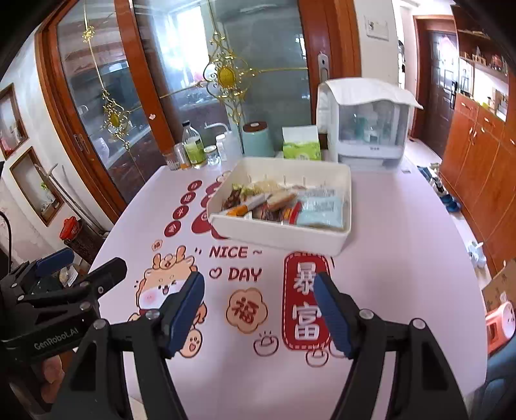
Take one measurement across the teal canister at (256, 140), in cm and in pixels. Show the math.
Actual size ≈ 9.9 cm
Edge pixels: (242, 142), (271, 138)
Size in pixels = √((271 - 242)² + (142 - 138)²) = 29 px
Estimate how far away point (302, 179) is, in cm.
53.4
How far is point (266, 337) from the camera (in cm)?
29.8
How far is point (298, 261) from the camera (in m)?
0.393
